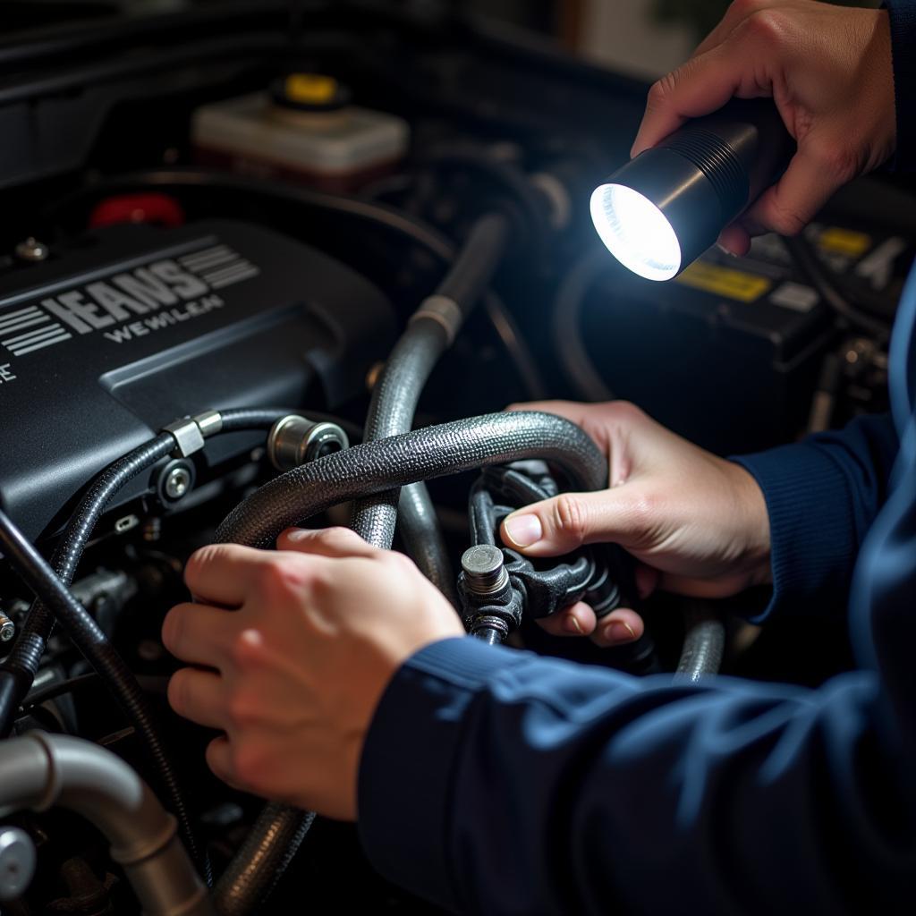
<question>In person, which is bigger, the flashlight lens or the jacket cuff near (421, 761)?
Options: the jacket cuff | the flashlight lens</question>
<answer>the jacket cuff</answer>
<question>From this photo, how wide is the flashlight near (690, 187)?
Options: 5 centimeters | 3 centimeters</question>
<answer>5 centimeters</answer>
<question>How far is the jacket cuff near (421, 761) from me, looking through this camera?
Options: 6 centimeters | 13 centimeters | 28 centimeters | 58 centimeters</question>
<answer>58 centimeters</answer>
